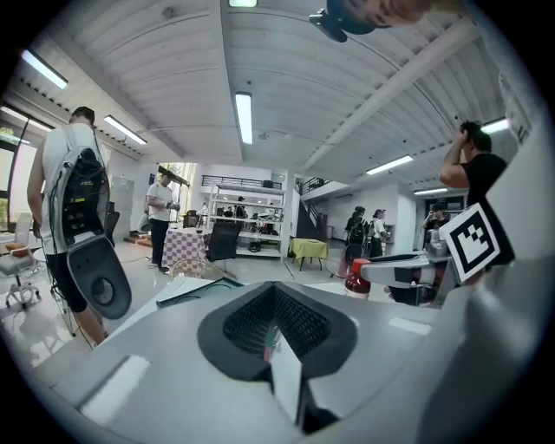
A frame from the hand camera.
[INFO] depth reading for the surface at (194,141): 9.4 feet
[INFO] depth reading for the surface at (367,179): 12.8 feet
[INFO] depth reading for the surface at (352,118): 5.5 feet
